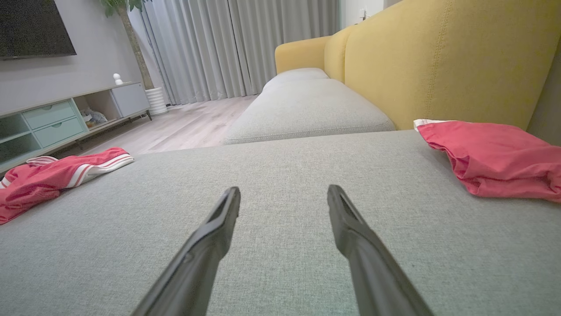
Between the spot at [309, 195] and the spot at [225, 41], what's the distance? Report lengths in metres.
3.897
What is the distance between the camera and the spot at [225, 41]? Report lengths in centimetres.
338.9
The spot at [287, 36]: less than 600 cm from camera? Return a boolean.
True
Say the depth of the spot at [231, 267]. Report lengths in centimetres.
20.0
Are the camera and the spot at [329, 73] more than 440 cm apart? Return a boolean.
False
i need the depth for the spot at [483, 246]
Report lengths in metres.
0.182
